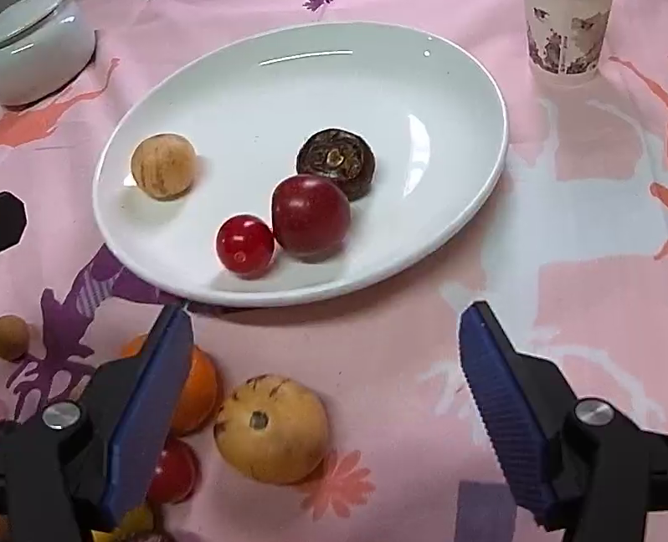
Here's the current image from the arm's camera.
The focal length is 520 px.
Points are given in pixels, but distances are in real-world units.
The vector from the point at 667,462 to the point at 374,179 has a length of 243 millimeters.
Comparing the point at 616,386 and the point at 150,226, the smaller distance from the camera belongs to the point at 616,386.
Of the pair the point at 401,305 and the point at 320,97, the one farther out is the point at 320,97.
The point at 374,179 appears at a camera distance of 296 millimeters.
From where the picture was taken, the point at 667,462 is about 72 millimeters away.
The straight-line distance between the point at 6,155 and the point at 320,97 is 293 millimeters.
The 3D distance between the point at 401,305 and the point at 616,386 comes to 109 millimeters.
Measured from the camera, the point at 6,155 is 392 millimeters away.
